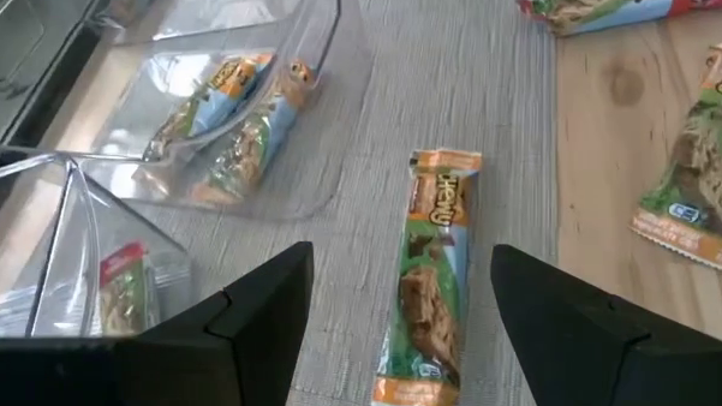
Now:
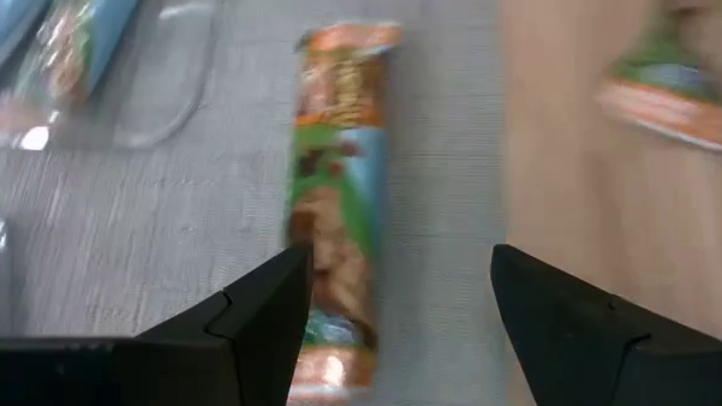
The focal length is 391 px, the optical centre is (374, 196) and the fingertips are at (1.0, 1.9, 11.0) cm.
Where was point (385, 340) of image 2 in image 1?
[464, 381]
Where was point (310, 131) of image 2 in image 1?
[417, 224]
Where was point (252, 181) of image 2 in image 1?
[370, 255]
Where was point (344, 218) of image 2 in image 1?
[440, 288]
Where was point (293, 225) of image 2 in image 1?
[403, 289]
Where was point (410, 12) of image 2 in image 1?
[489, 147]
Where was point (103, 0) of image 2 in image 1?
[275, 115]
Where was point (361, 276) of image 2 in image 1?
[451, 331]
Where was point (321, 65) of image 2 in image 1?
[425, 178]
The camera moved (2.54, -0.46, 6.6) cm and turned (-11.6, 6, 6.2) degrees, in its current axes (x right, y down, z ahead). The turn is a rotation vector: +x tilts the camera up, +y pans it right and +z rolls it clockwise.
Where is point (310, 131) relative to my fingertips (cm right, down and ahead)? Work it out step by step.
Match in image 1: (417, 224)
Lens distortion: small
Without the rotation = (417, 224) rotated by (11.6, -6, -6.2) degrees = (374, 142)
Shift in x = 374 − 310 = 64 px
Pixels from centre = 374 − 374 = 0 px
Depth = (focal length × move right − pixels from centre × move ahead) ÷ shift = (391 × 2.54 − 0 × 6.6) ÷ 64 = (993.14 − 0) ÷ 64 = 993.14 ÷ 64 = 15.5 cm
Right of the camera = (x − centre x) × depth ÷ focal length = (310 − 374) × 15.5 ÷ 391 = -2.5 cm
Down from the camera = (y − centre y) × depth ÷ focal length = (131 − 196) × 15.5 ÷ 391 = -2.6 cm
From the fingertips = (right, down, depth) − fingertips = (-2.5, -2.6, 15.5) − (1.0, 1.9, 11.0) = (-3.5, -4.5, 4.5) cm
Between the fingers? no
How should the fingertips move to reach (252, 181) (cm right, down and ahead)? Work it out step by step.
Match in image 1: (370, 255)
Lens distortion: small
Without the rotation = (370, 255) rotated by (11.6, -6, -6.2) degrees = (331, 178)
Shift in x = 331 − 252 = 79 px
Pixels from centre = 331 − 374 = -43 px
Depth = (focal length × move right − pixels from centre × move ahead) ÷ shift = (391 × 2.54 − (-43) × 6.6) ÷ 79 = (993.14 − (-283.8)) ÷ 79 = 1276.94 ÷ 79 = 16.2 cm
Right of the camera = (x − centre x) × depth ÷ focal length = (252 − 374) × 16.2 ÷ 391 = -5.1 cm
Down from the camera = (y − centre y) × depth ÷ focal length = (181 − 196) × 16.2 ÷ 391 = -0.6 cm
From the fingertips = (right, down, depth) − fingertips = (-5.1, -0.6, 16.2) − (1.0, 1.9, 11.0) = (-6.1, -2.5, 5.2) cm
Between the fingers? no
